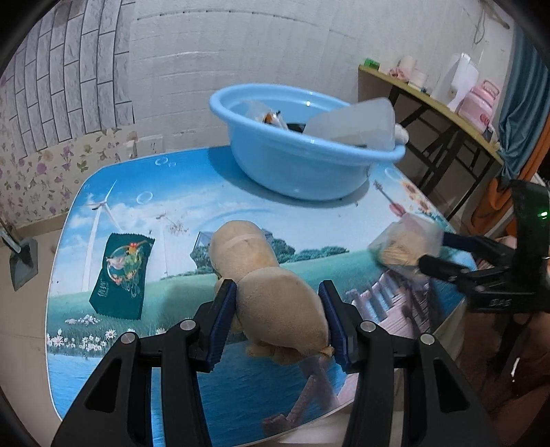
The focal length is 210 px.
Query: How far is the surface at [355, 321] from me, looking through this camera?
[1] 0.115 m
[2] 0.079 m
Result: 2
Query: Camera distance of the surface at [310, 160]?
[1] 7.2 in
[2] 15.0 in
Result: 1
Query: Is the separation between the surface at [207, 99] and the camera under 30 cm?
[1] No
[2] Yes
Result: 1
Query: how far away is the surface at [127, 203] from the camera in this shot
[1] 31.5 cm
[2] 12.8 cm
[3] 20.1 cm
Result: 3
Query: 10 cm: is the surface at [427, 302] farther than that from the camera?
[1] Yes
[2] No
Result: 1
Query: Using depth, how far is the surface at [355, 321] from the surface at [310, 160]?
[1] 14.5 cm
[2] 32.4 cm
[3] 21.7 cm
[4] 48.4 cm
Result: 1
